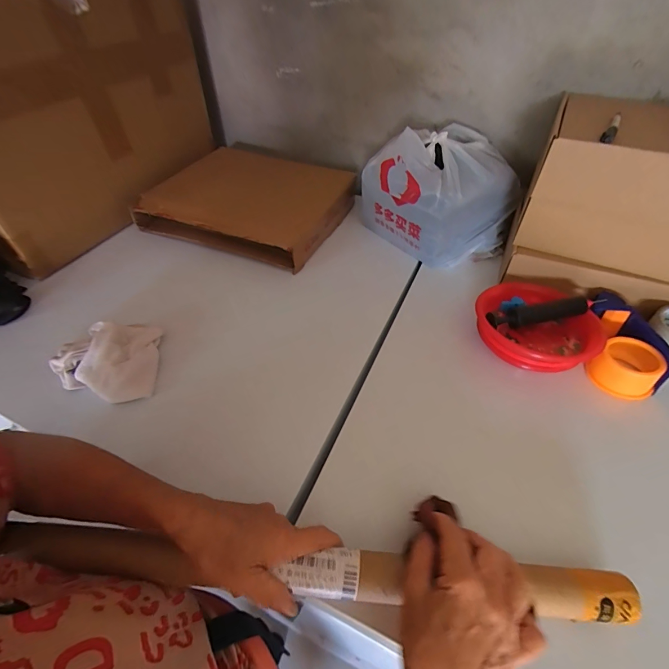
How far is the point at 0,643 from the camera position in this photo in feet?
0.600

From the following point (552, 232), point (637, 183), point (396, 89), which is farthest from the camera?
point (396, 89)

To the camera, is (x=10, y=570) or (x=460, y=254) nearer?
(x=10, y=570)

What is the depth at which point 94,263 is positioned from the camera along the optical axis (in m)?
0.687

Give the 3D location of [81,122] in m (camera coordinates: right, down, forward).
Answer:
(-0.420, -0.353, 0.597)

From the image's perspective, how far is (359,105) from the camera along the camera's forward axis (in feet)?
2.530

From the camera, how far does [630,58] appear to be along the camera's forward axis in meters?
0.574

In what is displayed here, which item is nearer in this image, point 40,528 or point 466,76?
point 40,528

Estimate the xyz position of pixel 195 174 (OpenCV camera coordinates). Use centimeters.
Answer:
(-31.0, -35.6, 80.0)

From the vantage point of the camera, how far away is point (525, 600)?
0.871 feet

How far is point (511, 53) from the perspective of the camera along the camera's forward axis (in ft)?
2.071

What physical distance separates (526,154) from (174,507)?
0.839 meters

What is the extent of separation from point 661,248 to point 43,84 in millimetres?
971

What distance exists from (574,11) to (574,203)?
0.341 meters

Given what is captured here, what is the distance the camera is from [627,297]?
0.529 meters

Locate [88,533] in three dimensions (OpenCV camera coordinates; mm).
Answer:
(-220, 178, 320)

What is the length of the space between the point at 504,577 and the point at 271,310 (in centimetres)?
54.5

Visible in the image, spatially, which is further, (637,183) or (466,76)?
(466,76)

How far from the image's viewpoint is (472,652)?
231 millimetres

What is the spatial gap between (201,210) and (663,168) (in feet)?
2.304

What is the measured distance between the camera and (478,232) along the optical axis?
646 millimetres

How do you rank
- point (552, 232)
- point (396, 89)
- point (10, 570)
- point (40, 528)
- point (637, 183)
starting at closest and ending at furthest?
point (10, 570)
point (40, 528)
point (637, 183)
point (552, 232)
point (396, 89)

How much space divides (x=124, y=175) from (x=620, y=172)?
0.807 meters
